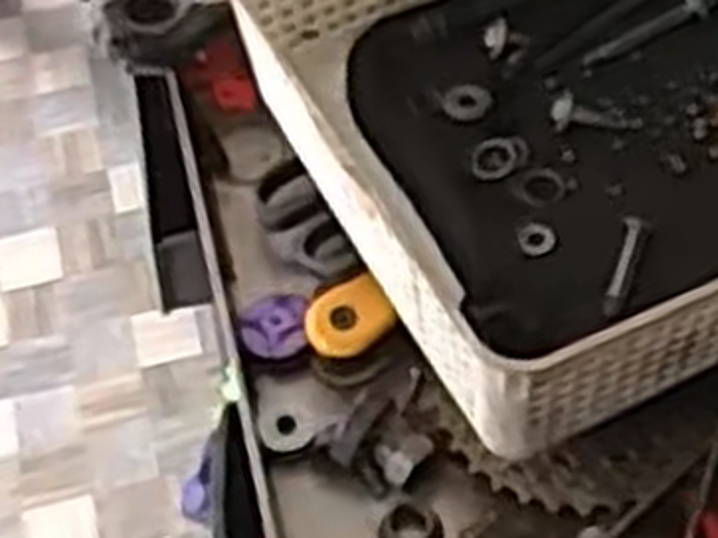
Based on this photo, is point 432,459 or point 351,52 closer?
point 432,459

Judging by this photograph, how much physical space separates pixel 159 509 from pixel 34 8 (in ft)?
2.293

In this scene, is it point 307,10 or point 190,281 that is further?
point 190,281

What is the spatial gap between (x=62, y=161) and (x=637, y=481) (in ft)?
4.248

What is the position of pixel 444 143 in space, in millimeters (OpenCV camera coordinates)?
(37, -55, 684)

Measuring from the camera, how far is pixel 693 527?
2.004ft

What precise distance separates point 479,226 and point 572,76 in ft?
0.292

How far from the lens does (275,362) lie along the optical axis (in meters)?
0.683

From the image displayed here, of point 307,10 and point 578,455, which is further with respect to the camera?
point 307,10

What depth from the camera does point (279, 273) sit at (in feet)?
2.396

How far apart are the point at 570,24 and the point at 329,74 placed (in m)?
0.114

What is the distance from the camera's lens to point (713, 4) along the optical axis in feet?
2.299

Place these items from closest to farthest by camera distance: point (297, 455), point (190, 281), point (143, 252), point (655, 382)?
point (655, 382) → point (297, 455) → point (190, 281) → point (143, 252)

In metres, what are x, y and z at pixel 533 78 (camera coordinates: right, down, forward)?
(0.078, -0.085, 0.699)

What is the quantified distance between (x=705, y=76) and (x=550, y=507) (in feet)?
0.674

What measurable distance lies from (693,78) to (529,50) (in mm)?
75

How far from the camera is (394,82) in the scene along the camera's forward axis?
2.306 ft

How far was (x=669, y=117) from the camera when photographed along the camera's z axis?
0.681m

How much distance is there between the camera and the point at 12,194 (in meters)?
1.798

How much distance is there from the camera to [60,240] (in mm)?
1744

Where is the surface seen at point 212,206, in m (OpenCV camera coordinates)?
(-0.068, -0.029, 0.741)

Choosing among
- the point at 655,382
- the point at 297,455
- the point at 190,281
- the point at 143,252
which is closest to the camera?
the point at 655,382

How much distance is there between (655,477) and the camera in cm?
62.6
